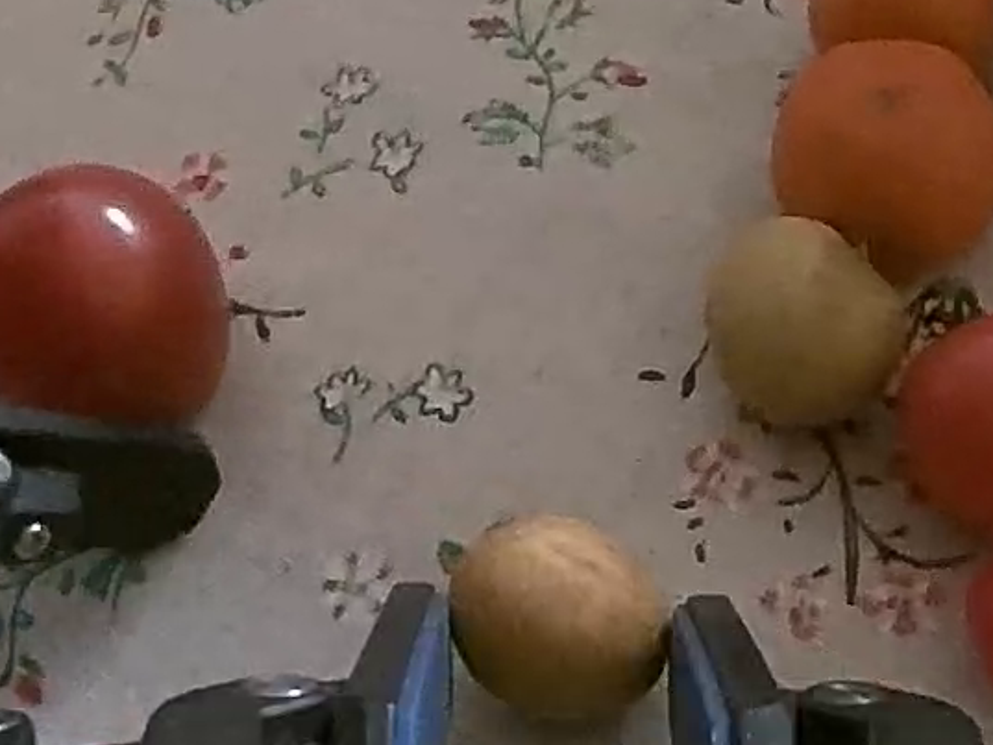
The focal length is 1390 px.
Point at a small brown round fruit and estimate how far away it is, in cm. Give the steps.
Position in the image: (559, 616)
Edge pixels: (484, 529), (626, 710)
Size in the image = √((626 − 484)² + (710 − 529)²) = 230 px
Actual size ≈ 2.6 cm
Distance from the camera = focal length × actual size / size in the image = 1390 × 2.6 / 230 = 15.7 cm
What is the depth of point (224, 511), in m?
0.198
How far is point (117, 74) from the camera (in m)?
0.253
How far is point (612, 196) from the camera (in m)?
0.223
